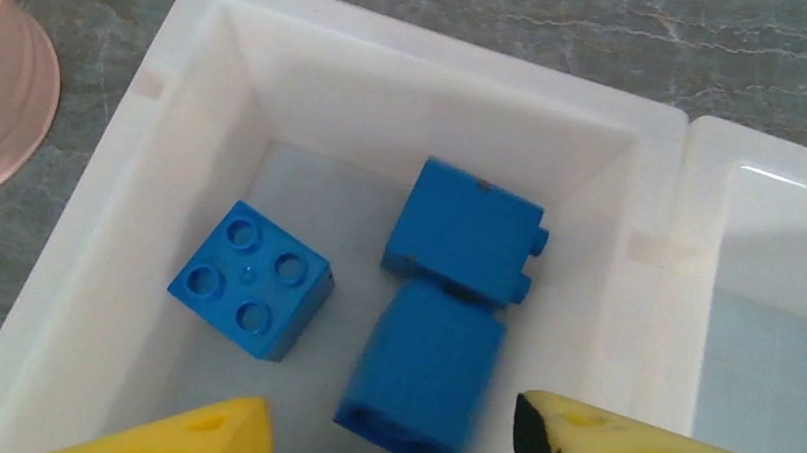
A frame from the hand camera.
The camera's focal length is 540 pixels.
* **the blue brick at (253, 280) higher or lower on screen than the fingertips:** Higher.
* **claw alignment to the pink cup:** 12.2 centimeters left, then 4.1 centimeters up.
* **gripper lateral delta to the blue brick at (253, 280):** 3.5 centimeters left.
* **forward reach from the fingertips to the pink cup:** 10.3 centimeters.
